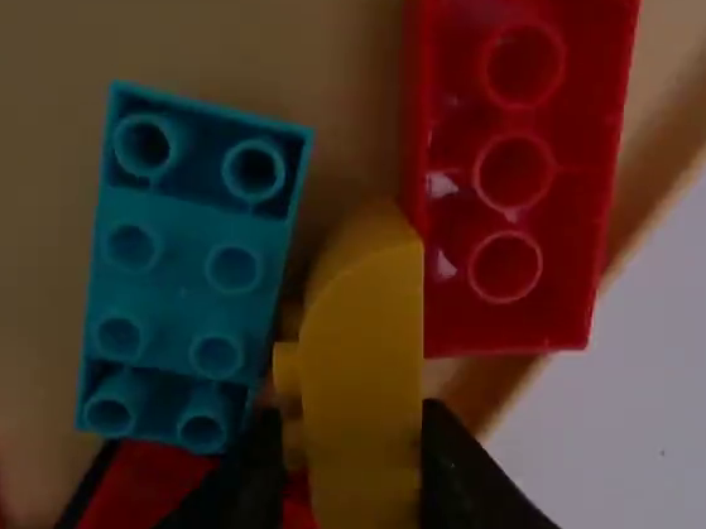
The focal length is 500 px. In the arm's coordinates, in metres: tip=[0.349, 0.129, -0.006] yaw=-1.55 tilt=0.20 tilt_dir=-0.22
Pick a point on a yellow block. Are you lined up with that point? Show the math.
Yellow block: pixel (366, 371)
Where the gripper would land: (354, 429)
Error right in the image ~ 0.001 m
Error up in the image ~ 0.019 m
Image right, in the arm's axes = (cos(yaw), sin(yaw)) = (cos(-1.55), sin(-1.55)) = (0.021, -1.000)
Image up, in the arm's axes = (-sin(yaw), cos(yaw)) = (1.000, 0.021)
Move = error right * image right + error up * image up = 0.001 * (0.021, -1.000) + 0.019 * (1.000, 0.021) = (0.019, -0.001) m
New position = tip + move = (0.349, 0.129) + (0.019, -0.001) = (0.368, 0.128) m
Length of the move = sqrt(0.019**2 + (-0.001)**2) = 0.019 m
Lined up (within 0.02 m)? 0.019 < 0.02, so yes
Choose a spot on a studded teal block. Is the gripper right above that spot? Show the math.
Studded teal block: pixel (190, 259)
Where the gripper would land: (354, 429)
Error right in the image ~ -0.027 m
Error up in the image ~ 0.036 m
Image right, in the arm's axes = (cos(yaw), sin(yaw)) = (cos(-1.55), sin(-1.55)) = (0.021, -1.000)
Image up, in the arm's axes = (-sin(yaw), cos(yaw)) = (1.000, 0.021)
Move = error right * image right + error up * image up = -0.027 * (0.021, -1.000) + 0.036 * (1.000, 0.021) = (0.035, 0.028) m
New position = tip + move = (0.349, 0.129) + (0.035, 0.028) = (0.384, 0.157) m
Length of the move = sqrt(0.035**2 + 0.028**2) = 0.045 m
Lined up (within 0.02 m)? 0.045 >= 0.02, so no
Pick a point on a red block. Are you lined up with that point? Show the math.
Red block: pixel (518, 158)
Where the gripper would land: (354, 429)
Error right in the image ~ 0.027 m
Error up in the image ~ 0.052 m
Image right, in the arm's axes = (cos(yaw), sin(yaw)) = (cos(-1.55), sin(-1.55)) = (0.021, -1.000)
Image up, in the arm's axes = (-sin(yaw), cos(yaw)) = (1.000, 0.021)
Move = error right * image right + error up * image up = 0.027 * (0.021, -1.000) + 0.052 * (1.000, 0.021) = (0.053, -0.026) m
New position = tip + move = (0.349, 0.129) + (0.053, -0.026) = (0.402, 0.103) m
Length of the move = sqrt(0.053**2 + (-0.026)**2) = 0.059 m
Lined up (within 0.02 m)? 0.059 >= 0.02, so no
